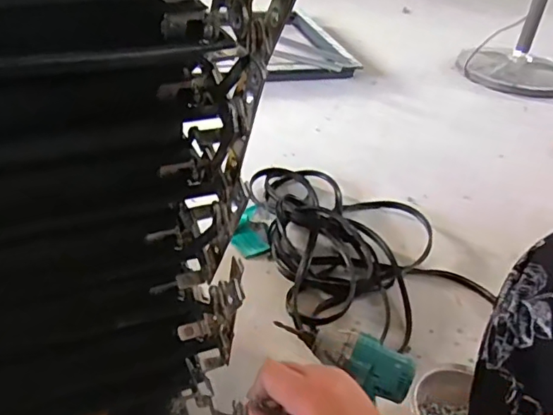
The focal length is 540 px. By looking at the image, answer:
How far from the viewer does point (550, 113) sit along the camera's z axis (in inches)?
78.72

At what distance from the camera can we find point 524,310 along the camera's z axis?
55.4 cm

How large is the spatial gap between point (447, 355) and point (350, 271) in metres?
0.255

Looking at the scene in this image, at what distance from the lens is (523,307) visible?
556 mm

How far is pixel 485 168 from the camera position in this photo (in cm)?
164.1

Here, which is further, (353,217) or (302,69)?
(302,69)

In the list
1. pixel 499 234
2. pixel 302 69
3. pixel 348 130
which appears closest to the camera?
pixel 499 234

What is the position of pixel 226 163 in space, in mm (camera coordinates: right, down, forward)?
(-39, -34, 412)

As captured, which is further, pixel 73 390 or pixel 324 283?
pixel 324 283

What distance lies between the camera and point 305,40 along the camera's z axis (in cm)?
238.8

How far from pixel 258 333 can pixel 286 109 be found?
1.061m

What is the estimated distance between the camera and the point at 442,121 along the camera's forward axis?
1.927 metres

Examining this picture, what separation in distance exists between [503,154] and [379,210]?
0.570 meters

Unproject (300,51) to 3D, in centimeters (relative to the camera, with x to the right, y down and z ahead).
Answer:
(9.8, -64.0, 221.2)

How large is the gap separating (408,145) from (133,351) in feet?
4.495

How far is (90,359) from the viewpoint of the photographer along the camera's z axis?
1.684ft

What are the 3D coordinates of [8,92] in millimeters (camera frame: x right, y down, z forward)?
(-174, -74, 332)

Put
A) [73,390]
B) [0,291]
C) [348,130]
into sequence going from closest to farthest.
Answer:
[0,291], [73,390], [348,130]

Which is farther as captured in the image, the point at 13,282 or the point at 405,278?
the point at 405,278

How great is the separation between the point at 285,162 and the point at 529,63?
1.293 meters

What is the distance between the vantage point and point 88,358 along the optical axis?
1.677ft

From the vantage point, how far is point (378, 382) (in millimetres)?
661

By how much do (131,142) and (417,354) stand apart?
788 mm
